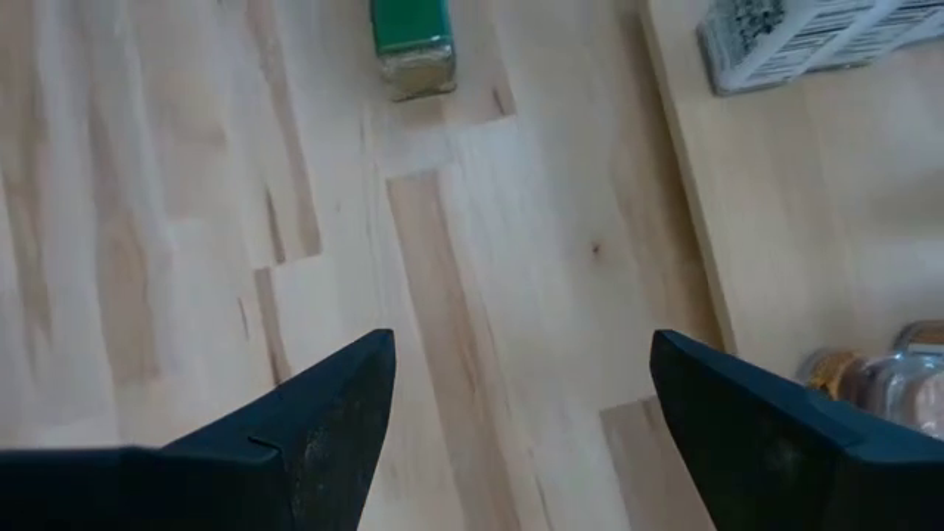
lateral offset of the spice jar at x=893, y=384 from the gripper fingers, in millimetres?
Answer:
It comes to 146 mm to the right.
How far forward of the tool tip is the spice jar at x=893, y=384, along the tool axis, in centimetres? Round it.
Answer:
Around 6 cm to go.
